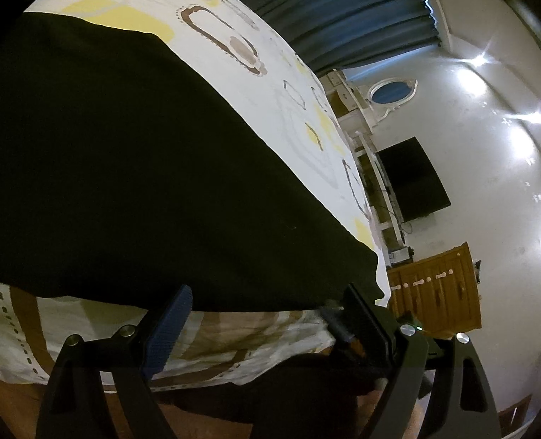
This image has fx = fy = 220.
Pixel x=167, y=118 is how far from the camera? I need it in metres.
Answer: Its depth is about 0.146 m.
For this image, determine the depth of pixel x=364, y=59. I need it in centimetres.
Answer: 246.9 cm, roughly.
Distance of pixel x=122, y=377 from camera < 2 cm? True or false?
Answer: false
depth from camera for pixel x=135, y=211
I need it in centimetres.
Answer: Around 11.2 cm.
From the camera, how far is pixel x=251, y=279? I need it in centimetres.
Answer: It's 17.4 cm away.
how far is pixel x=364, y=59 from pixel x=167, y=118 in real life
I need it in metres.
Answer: About 3.710 m apart.
